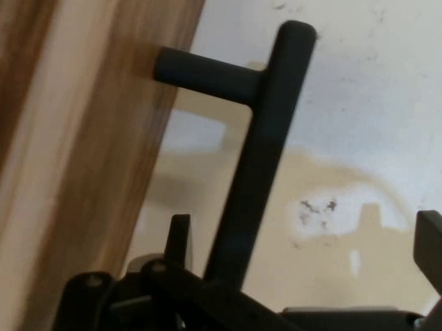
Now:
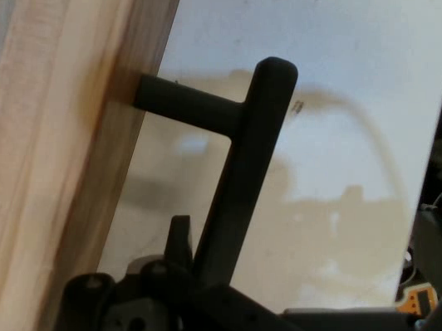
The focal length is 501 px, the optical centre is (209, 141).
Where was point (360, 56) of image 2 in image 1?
out of view
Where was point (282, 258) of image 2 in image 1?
out of view
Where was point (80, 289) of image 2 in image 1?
on the gripper
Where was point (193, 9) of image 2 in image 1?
out of view
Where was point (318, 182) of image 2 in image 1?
out of view
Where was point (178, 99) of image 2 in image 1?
moved
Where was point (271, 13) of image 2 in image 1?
out of view
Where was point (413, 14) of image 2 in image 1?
out of view
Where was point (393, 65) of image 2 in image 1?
out of view
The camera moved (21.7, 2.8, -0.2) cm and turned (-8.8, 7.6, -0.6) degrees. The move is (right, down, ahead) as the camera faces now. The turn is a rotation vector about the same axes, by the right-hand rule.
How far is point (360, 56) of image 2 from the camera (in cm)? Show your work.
In image 1: out of view, so can't triangulate
Depth by eye ≈ 25.1 cm
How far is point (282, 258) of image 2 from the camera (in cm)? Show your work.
In image 1: out of view, so can't triangulate
Depth by eye ≈ 25.8 cm
